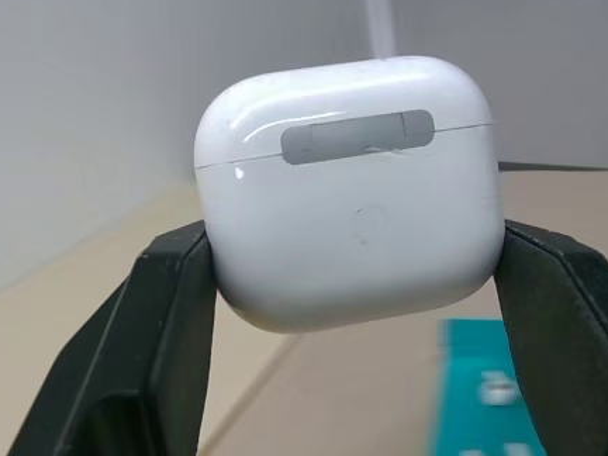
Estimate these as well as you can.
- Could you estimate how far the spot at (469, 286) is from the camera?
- 92 millimetres.
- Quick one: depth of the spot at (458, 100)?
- 88 millimetres.
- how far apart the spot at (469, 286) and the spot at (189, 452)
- 50 millimetres.
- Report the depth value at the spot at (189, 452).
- 71 millimetres.
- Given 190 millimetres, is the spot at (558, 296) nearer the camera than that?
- Yes.
